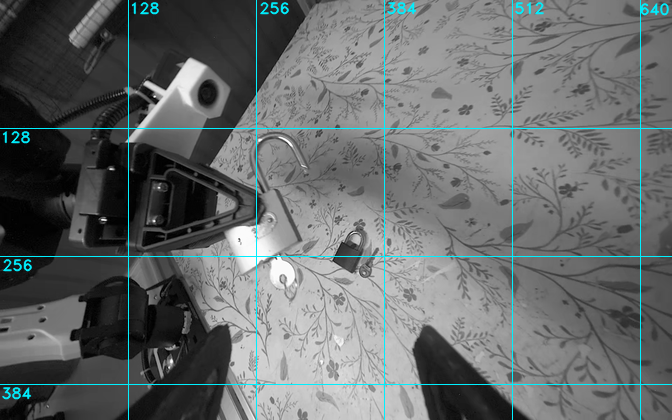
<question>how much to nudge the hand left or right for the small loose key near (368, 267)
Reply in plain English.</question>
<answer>Roughly 2.3 inches to the right.</answer>
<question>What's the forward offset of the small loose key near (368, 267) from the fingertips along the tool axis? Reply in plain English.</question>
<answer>6.9 inches in the pointing direction.</answer>
